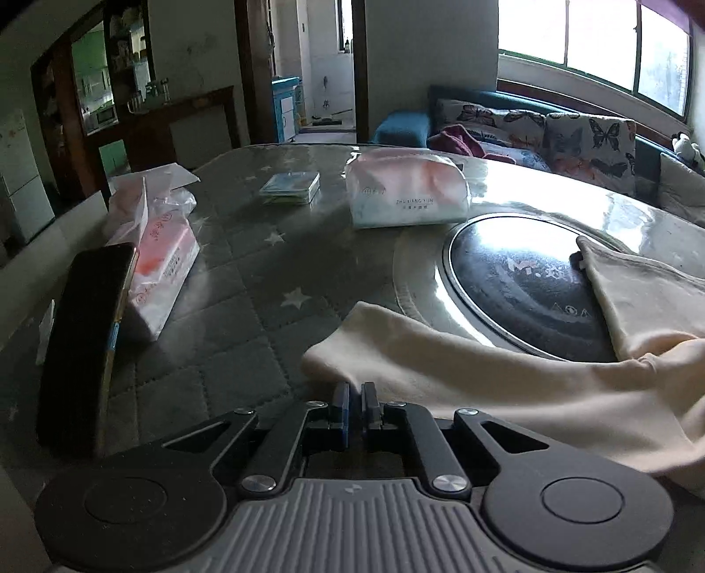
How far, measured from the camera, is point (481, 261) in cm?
28.3

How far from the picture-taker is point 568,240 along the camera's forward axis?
1.026ft

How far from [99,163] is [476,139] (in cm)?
258.8

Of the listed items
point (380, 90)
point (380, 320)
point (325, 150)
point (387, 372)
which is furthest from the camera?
point (380, 90)

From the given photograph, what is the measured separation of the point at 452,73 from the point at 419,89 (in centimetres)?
23.1

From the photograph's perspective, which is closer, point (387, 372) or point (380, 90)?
point (387, 372)

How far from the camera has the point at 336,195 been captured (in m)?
0.38

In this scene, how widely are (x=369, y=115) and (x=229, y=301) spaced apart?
1937mm

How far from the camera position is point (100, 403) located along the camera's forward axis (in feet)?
0.47

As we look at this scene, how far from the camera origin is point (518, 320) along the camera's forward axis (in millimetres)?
226

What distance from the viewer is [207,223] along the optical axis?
1.131 ft

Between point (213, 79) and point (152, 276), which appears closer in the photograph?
point (152, 276)

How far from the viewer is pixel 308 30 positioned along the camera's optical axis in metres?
3.02

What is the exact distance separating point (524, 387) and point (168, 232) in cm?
29.0

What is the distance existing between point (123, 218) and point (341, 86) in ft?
13.74

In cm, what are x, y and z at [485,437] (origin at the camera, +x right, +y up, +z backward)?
(3.6, -3.5, -8.0)

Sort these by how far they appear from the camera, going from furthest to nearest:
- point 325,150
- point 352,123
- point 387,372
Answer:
point 352,123 → point 325,150 → point 387,372

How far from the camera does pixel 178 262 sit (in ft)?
0.80

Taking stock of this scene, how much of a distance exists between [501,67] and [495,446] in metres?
2.69

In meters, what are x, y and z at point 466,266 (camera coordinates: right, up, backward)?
(0.100, 0.038, -0.276)

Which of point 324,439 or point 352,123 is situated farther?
point 352,123

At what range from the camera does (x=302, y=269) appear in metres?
0.27

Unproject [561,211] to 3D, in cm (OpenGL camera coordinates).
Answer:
(28.5, 13.5, -36.8)
